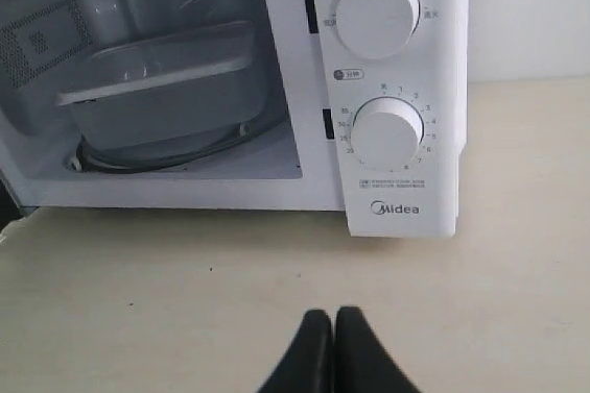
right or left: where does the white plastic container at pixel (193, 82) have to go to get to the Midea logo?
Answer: right
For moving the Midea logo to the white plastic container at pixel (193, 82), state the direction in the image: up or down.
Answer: up
